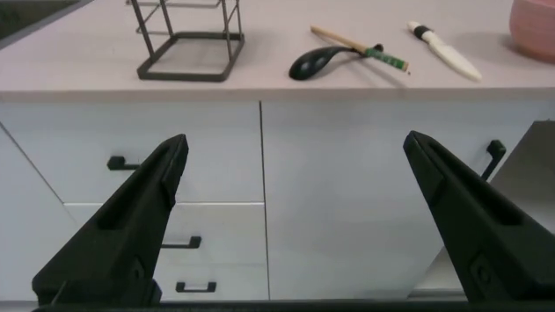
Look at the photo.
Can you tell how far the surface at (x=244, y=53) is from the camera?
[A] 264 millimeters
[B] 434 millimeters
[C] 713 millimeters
B
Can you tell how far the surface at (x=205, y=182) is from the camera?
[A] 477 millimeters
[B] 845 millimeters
A
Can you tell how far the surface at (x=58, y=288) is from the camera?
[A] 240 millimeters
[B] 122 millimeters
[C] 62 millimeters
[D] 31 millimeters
C
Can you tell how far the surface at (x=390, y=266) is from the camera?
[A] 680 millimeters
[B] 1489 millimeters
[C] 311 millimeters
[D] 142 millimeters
A
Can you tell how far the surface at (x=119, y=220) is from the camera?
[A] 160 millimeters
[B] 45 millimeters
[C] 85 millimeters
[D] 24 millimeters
C
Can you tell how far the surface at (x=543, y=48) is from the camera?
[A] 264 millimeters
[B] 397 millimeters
B
